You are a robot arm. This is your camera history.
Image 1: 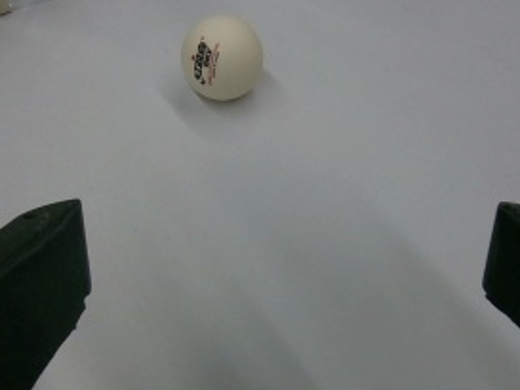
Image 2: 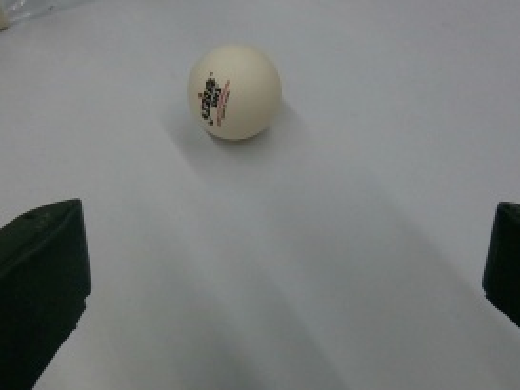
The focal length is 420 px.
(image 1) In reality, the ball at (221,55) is 4 cm wide.
